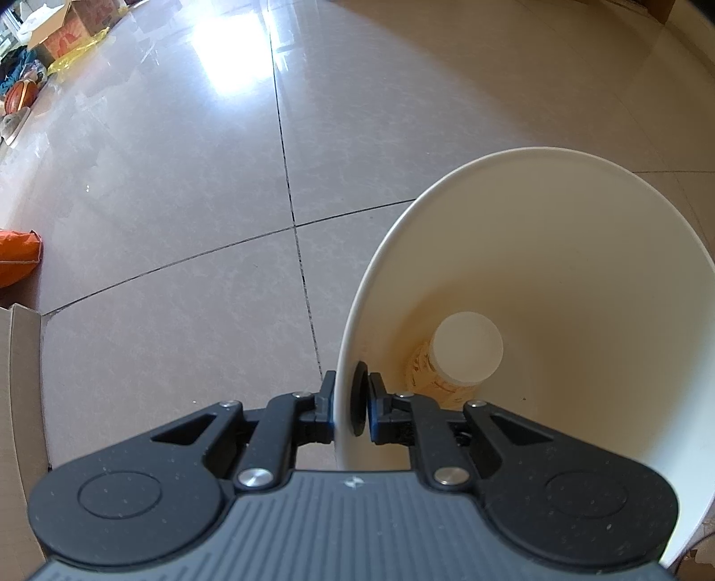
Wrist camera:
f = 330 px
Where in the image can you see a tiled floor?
(178, 223)
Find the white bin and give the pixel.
(559, 250)
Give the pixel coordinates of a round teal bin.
Not found
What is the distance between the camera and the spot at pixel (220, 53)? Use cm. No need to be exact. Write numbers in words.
Fifty-eight centimetres
